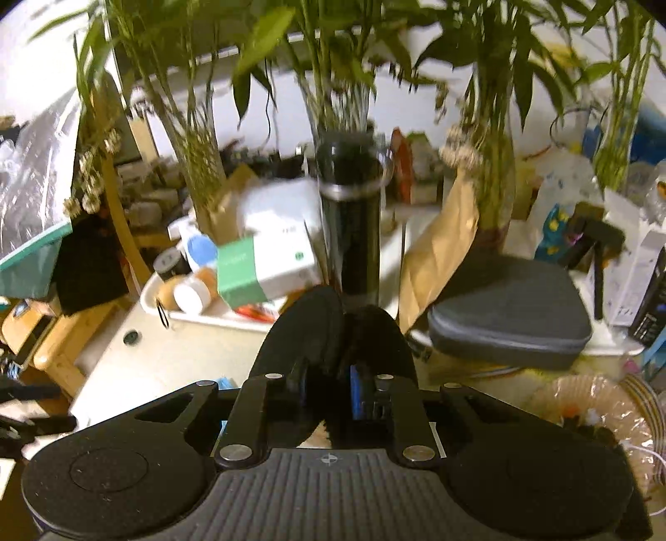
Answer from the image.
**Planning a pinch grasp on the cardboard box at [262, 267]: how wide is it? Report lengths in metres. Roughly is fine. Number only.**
0.13

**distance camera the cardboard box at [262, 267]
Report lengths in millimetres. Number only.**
389

